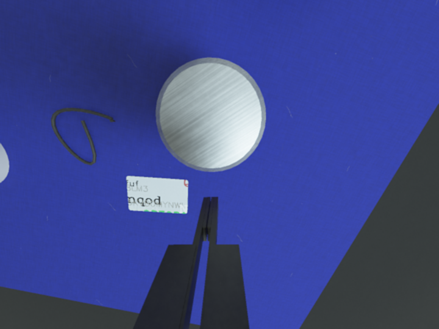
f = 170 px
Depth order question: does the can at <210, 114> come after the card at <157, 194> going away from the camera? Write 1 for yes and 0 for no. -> 0
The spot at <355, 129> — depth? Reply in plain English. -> Roughly 22.1 centimeters from the viewpoint.
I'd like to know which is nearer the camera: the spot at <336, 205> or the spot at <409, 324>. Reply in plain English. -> Pretty sure it's the spot at <336, 205>.
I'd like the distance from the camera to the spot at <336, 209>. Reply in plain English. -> Approximately 25.5 centimeters.
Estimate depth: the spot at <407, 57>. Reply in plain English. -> The spot at <407, 57> sits about 19.9 centimeters away.
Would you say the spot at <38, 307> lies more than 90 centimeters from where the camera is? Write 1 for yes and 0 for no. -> 1
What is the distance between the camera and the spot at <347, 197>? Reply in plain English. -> It's 24.9 centimeters away.
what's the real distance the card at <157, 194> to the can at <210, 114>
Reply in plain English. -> About 17.6 centimeters apart.
